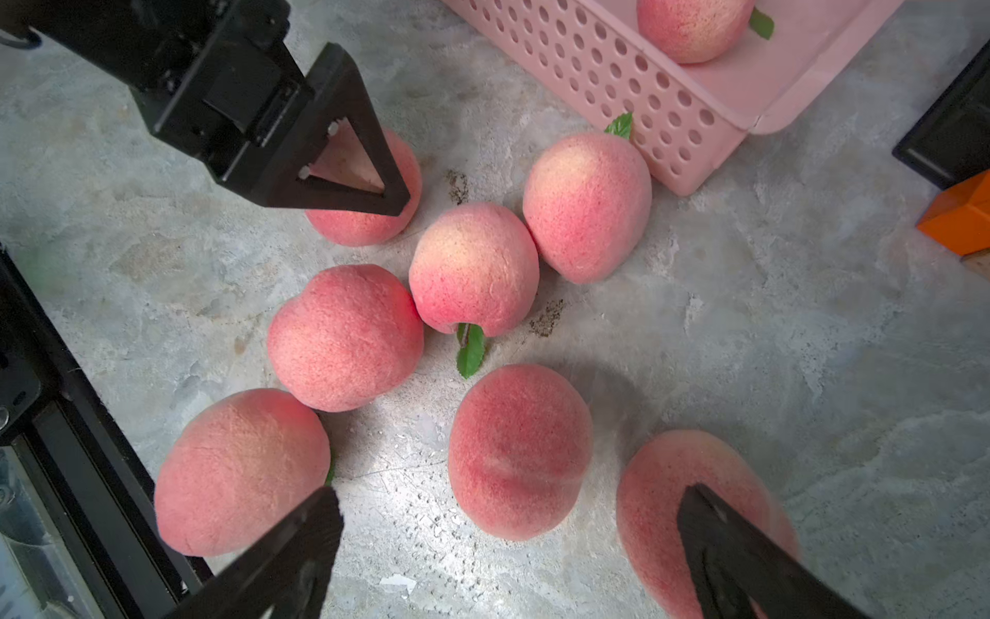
<question>Does a leftward nudge carry the peach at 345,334 toward the centre or away from the centre of the image?</question>
<answer>Away from the centre.</answer>
<question>If something struck the pink basket at 696,106 on its right as seen in the photo, would the pink basket at 696,106 move toward the edge or the middle of the frame?</question>
<answer>The middle.</answer>
<question>After a horizontal flip (left swapped with right), which half of the image would the peach be in, right or left?</question>
<answer>Right.</answer>
<question>Which way should the camera turn, right or left, for the pink basket at 696,106 to still be visible after whatever is at the centre of the current view has left the frame?</question>
<answer>Right.</answer>
